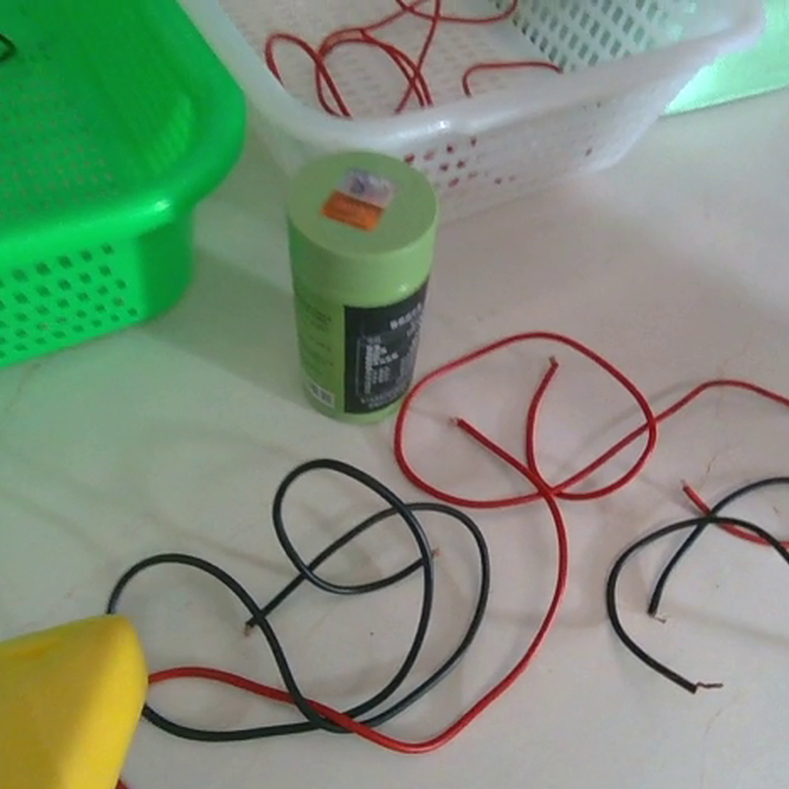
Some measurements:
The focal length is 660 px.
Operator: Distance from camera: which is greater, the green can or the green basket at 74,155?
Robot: The green basket
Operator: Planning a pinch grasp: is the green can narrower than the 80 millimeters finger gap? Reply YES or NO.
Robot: YES
